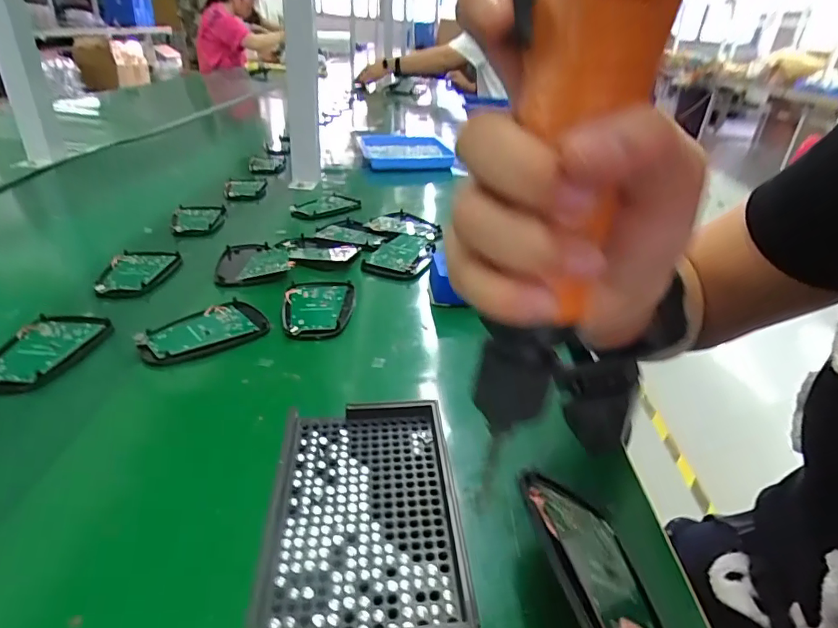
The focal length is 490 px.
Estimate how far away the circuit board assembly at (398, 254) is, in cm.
54.1
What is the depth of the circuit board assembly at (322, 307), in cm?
44.6
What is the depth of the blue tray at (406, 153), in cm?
96.5
